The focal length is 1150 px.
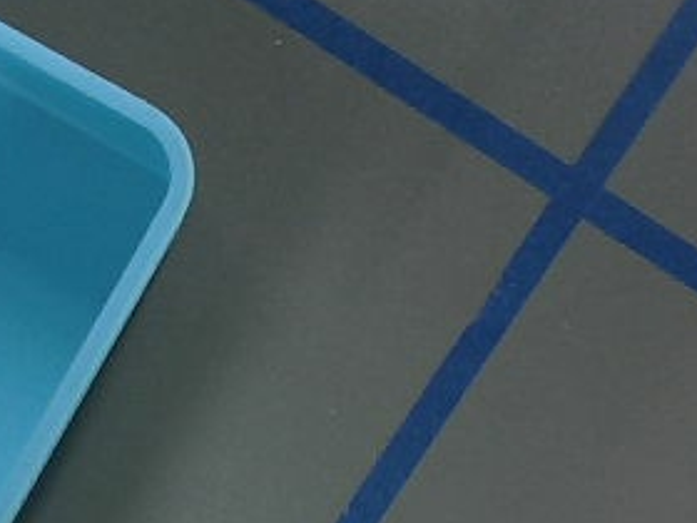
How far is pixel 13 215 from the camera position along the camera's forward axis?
31.6 centimetres

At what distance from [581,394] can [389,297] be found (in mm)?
61

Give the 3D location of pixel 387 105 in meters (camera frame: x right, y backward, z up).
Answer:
(0.011, -0.324, 0.043)

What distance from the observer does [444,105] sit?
0.325m

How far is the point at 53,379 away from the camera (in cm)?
31.6

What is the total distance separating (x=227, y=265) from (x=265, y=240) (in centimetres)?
1.3

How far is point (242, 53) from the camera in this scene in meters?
0.322

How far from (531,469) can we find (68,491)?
0.430 ft

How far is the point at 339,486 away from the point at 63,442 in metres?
0.079

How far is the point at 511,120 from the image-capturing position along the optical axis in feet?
1.070

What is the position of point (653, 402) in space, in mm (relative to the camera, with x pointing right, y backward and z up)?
(86, -329, -40)

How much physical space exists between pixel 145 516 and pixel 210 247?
0.257ft

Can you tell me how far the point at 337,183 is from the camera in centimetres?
32.3

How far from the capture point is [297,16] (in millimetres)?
323

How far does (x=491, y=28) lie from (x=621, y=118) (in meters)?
0.044

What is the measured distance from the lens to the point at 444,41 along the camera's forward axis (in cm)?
32.5

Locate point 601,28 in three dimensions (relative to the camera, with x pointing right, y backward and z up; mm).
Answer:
(70, -328, 65)

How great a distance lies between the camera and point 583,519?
0.327 m
